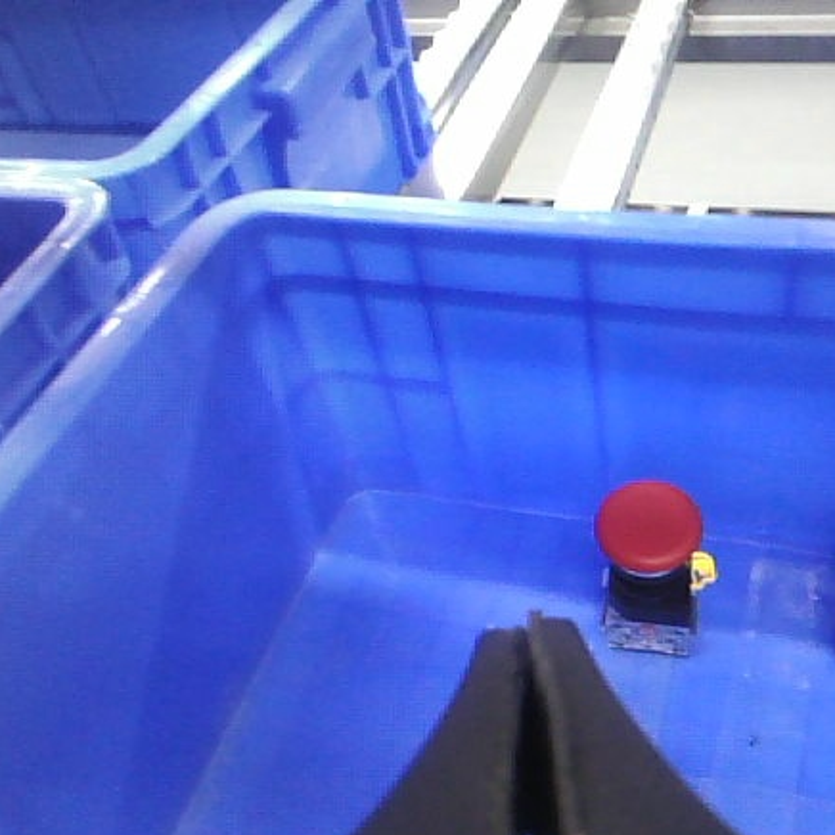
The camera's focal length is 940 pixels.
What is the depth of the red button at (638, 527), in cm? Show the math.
Real size ~ 3.6 cm
Edges: (596, 527), (701, 527)
Apparent size = 701 - 596 = 105 px
Depth = focal length * real size / apparent size = 940 * 3.6 / 105 = 32.2 cm
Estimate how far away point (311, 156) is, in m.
0.484
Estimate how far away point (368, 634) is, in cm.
38.7
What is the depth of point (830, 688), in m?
0.345
